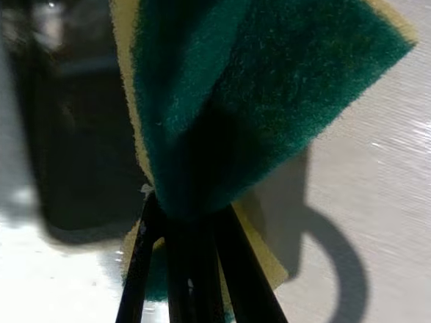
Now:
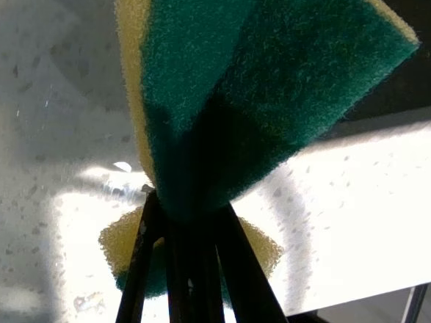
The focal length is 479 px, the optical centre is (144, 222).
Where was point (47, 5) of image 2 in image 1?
out of view
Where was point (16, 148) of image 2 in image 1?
out of view
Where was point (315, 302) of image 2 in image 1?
out of view
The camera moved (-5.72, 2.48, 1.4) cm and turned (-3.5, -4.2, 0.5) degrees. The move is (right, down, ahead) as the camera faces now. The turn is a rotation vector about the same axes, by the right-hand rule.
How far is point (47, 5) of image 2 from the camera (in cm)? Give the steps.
Match in image 1: out of view, so can't triangulate
Estimated depth: about 14.7 cm
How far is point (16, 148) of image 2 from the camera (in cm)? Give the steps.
Match in image 1: out of view, so can't triangulate
Estimated depth: about 17.0 cm
